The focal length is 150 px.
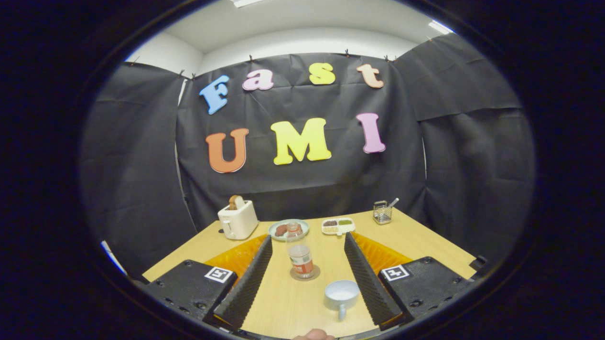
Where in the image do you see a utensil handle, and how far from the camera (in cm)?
[393,202], 61.2 cm

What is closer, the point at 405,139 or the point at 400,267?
the point at 400,267

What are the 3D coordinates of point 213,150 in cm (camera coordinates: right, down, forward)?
(-58.9, -15.2, 89.3)

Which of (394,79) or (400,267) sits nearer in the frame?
(400,267)

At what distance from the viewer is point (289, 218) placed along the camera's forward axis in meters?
0.899

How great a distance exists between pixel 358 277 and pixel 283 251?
55.3 centimetres

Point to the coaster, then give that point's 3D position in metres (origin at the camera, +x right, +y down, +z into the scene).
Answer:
(316, 272), at (0.040, 0.372, 0.377)

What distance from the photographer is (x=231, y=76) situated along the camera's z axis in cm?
88.1

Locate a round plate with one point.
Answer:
[288,229]

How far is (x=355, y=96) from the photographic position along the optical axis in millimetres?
885

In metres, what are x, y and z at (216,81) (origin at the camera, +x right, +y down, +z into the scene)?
(-0.693, -0.805, 0.873)

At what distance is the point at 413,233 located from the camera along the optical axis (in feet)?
1.510

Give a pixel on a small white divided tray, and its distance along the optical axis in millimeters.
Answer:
[337,225], 688 millimeters

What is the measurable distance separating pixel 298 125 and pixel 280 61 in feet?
2.183

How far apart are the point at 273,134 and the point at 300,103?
0.290 m

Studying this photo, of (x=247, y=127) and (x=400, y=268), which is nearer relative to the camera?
(x=400, y=268)

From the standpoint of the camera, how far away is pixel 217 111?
2.931 feet

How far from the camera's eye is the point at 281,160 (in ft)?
2.968

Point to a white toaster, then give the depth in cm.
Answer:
(237,219), 61.5 cm

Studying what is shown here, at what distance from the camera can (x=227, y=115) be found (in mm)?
898

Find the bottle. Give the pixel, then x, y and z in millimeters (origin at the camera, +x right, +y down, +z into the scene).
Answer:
(301, 253), at (-4, 229, 316)

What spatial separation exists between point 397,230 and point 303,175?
61.7cm

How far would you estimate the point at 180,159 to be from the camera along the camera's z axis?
0.846 metres
